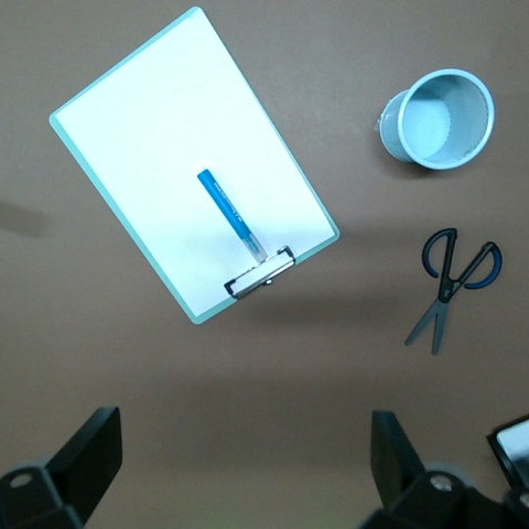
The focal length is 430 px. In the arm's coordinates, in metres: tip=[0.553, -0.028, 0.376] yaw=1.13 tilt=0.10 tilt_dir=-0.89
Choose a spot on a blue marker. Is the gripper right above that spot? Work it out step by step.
Blue marker: pixel (225, 214)
Going straight down, the gripper lands at: (279, 253)
Offset right in the picture ≈ -0.064 m
Offset up in the picture ≈ 0.049 m
Picture right, in the arm's axes = (cos(yaw), sin(yaw)) = (cos(1.13), sin(1.13)) = (0.427, 0.904)
Picture up, in the arm's axes = (-sin(yaw), cos(yaw)) = (-0.904, 0.427)
Move = offset right × picture right + offset up × picture up = -0.064 × (0.427, 0.904) + 0.049 × (-0.904, 0.427) = (-0.072, -0.037) m
Goal = tip + move = (0.553, -0.028) + (-0.072, -0.037) = (0.481, -0.065) m
Distance to move = √((-0.072)² + (-0.037)²) = 0.081 m
Lined up (within 0.02 m)? 0.081 ≥ 0.02, so no
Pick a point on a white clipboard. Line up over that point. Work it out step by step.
White clipboard: pixel (154, 121)
Going straight down, the gripper lands at: (279, 253)
Offset right in the picture ≈ -0.145 m
Offset up in the picture ≈ 0.158 m
Picture right, in the arm's axes = (cos(yaw), sin(yaw)) = (cos(1.13), sin(1.13)) = (0.427, 0.904)
Picture up, in the arm's axes = (-sin(yaw), cos(yaw)) = (-0.904, 0.427)
Move = offset right × picture right + offset up × picture up = -0.145 × (0.427, 0.904) + 0.158 × (-0.904, 0.427) = (-0.205, -0.064) m
Goal = tip + move = (0.553, -0.028) + (-0.205, -0.064) = (0.348, -0.092) m
Distance to move = √((-0.205)² + (-0.064)²) = 0.215 m
Lined up before moving (within 0.02 m)? 0.215 ≥ 0.02, so no
